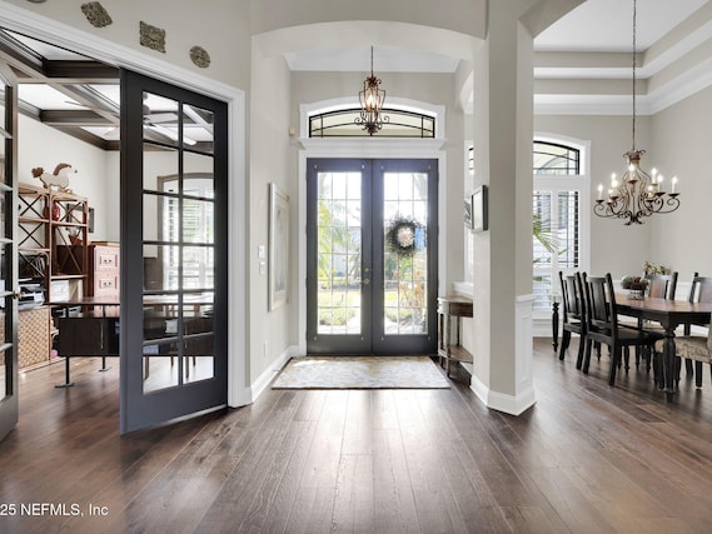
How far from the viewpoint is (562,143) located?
21.2 feet

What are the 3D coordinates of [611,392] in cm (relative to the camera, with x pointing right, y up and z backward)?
(235, -115, -376)

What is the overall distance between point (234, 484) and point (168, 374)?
126cm

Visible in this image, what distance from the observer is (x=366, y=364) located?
4905 mm

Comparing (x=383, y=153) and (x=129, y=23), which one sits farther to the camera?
(x=383, y=153)

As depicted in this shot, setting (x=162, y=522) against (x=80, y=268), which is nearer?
(x=162, y=522)

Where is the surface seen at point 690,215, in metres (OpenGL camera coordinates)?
(4.64, 0.71, -5.64)

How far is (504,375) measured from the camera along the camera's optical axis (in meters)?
3.36

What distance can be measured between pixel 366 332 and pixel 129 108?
3604 mm

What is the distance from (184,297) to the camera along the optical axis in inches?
126

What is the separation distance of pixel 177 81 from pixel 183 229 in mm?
1070

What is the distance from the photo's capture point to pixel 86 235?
600cm

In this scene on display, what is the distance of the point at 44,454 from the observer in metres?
2.65

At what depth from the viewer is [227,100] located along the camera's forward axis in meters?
3.41

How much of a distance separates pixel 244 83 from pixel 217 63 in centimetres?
27

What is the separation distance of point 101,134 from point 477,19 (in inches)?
230

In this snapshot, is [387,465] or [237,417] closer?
[387,465]

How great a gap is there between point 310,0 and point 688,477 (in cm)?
423

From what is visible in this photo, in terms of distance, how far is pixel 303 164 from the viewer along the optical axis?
5.43 meters

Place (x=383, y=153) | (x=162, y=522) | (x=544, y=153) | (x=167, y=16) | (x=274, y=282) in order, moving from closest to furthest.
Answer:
(x=162, y=522)
(x=167, y=16)
(x=274, y=282)
(x=383, y=153)
(x=544, y=153)

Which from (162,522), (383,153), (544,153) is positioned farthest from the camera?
(544,153)

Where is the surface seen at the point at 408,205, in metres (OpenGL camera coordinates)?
(0.69, 0.80, -5.42)

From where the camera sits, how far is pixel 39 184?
5.71 m
